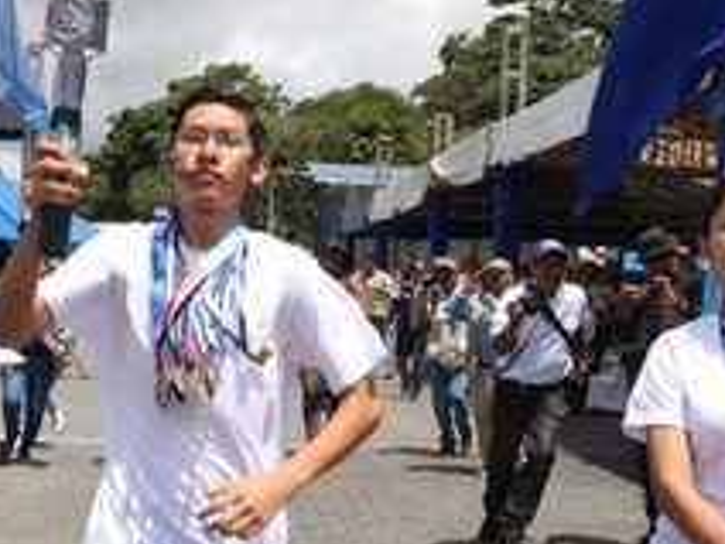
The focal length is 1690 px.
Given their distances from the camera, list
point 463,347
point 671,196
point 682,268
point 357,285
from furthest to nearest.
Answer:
point 671,196 > point 357,285 > point 463,347 > point 682,268

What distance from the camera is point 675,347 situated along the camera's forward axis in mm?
3817

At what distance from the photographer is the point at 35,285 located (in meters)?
3.66

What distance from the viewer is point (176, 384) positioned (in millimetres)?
3627

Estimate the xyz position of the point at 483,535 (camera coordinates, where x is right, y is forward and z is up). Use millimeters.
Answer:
(724, 10264, -1582)

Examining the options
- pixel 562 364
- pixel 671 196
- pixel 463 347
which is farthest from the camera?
pixel 671 196

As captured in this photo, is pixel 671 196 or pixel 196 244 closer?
pixel 196 244

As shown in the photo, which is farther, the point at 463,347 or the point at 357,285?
the point at 357,285

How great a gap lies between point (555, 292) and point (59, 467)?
15.9 feet

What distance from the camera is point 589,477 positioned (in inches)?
548

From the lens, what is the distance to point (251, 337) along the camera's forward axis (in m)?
3.69

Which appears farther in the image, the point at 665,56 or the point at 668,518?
the point at 665,56

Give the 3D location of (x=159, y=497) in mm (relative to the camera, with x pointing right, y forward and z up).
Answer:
(-437, 3613, -484)

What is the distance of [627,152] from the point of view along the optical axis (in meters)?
4.49

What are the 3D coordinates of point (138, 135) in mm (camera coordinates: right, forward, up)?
(-10391, 77602, 6340)

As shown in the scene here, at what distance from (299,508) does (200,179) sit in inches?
312

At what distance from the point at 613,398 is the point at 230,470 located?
13.6 meters

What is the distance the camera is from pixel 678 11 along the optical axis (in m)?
4.44

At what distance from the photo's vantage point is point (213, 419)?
11.9ft

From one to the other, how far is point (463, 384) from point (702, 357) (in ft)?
36.6

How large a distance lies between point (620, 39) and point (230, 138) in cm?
128

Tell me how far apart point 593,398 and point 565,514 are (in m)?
5.59

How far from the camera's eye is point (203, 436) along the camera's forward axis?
363cm
